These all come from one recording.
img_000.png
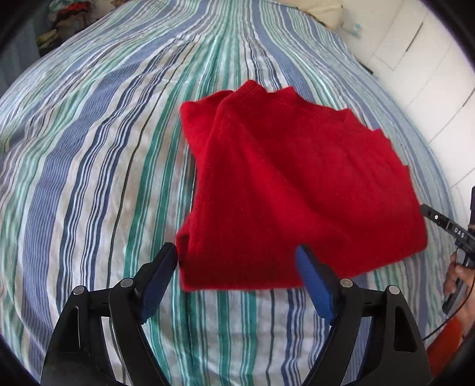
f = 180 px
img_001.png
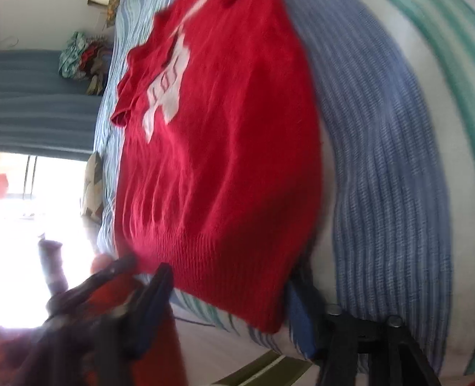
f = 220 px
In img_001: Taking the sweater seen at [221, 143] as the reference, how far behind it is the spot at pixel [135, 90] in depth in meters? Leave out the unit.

0.208

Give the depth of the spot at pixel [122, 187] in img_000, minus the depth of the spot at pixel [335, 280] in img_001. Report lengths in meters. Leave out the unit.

0.057

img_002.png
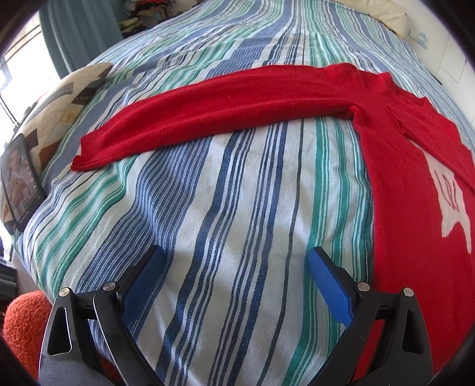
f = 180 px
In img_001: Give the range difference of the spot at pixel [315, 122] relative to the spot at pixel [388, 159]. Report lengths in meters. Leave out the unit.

0.022

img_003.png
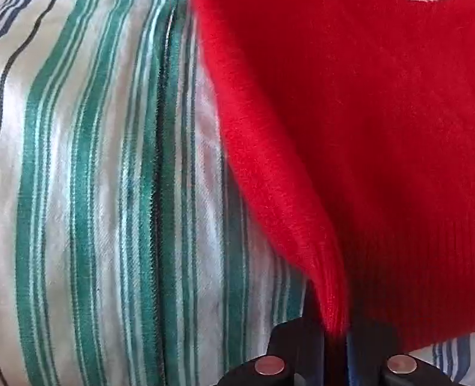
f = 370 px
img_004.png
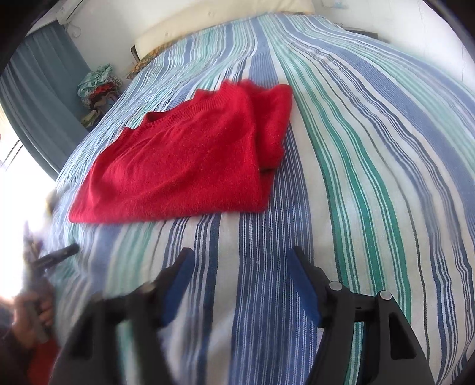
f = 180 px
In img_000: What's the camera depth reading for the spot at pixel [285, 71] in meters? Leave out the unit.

0.301

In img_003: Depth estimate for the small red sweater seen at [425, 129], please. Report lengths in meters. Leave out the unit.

0.121

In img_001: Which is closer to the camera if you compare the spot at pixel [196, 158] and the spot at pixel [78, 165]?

spot at pixel [196, 158]

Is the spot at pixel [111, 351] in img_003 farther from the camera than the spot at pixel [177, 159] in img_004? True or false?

False.

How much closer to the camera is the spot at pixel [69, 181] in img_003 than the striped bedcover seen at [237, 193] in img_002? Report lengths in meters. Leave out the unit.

0.023

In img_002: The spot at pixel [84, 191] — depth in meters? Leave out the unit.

0.129

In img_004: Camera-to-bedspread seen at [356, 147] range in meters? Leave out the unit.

0.133

